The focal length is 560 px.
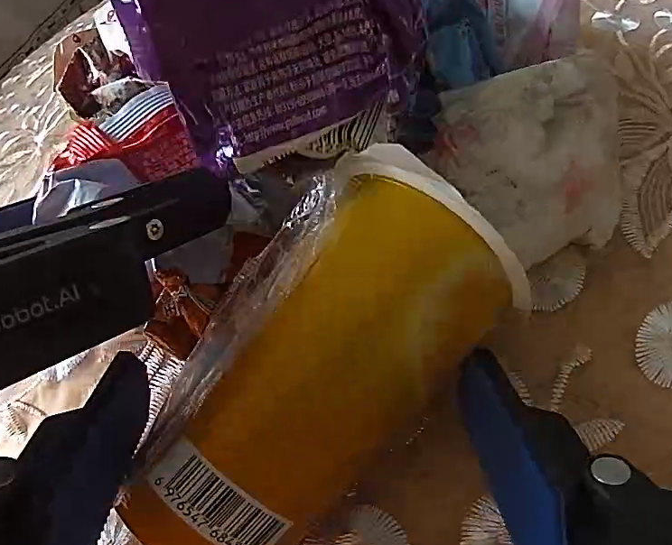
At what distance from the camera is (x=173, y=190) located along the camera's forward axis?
12.9 cm

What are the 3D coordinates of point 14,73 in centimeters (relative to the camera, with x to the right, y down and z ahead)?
(-32.5, -19.7, 47.0)

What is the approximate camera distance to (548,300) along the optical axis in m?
0.136

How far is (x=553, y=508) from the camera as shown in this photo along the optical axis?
7.3 cm

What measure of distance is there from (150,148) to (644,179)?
149mm

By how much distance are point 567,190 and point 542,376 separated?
0.045 m

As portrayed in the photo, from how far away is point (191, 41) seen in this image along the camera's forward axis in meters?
0.098

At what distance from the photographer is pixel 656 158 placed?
156 mm

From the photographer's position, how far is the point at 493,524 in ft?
0.332

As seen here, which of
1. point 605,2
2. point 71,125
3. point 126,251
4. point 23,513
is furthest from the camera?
point 71,125

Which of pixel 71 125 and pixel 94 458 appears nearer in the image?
pixel 94 458

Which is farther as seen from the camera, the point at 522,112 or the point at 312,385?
the point at 522,112

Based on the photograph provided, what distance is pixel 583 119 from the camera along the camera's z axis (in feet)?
0.401

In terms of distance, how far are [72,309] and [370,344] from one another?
5.0 cm

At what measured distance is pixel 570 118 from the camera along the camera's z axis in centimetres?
12.2

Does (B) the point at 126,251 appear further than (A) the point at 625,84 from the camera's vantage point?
No

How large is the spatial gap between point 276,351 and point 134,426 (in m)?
0.037

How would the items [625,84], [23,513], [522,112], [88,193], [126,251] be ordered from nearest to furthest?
[23,513] < [126,251] < [522,112] < [88,193] < [625,84]

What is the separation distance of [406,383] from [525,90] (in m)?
0.073

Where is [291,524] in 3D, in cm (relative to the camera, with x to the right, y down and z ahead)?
(-0.8, 4.7, 9.5)

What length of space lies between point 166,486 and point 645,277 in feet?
0.403

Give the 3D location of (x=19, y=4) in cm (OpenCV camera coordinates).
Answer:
(-44.7, -37.3, 62.8)

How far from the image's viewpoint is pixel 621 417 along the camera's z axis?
108mm
